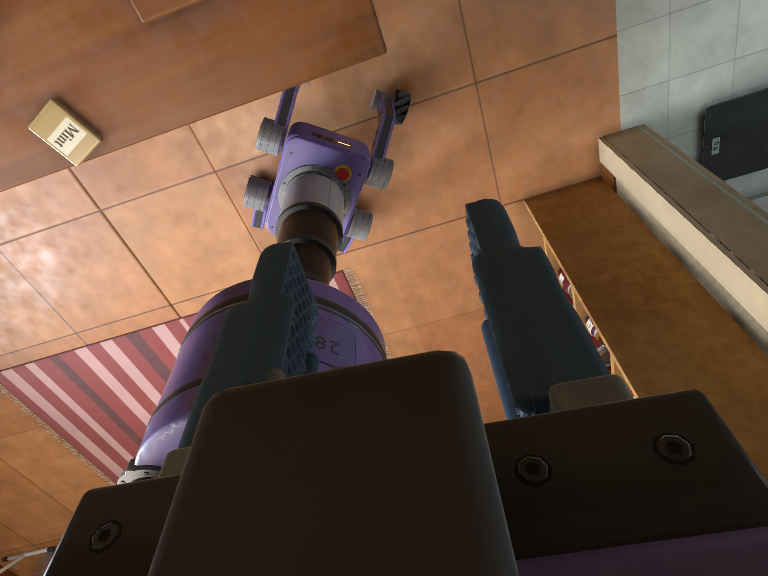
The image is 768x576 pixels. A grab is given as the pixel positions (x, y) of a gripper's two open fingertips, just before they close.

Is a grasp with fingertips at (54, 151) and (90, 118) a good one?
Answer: Yes

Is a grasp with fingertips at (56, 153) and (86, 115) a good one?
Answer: Yes

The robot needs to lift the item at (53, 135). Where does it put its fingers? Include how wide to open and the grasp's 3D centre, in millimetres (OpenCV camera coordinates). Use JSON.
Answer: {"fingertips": [[52, 150], [84, 113]], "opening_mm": 90, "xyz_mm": [-494, -244, 784]}

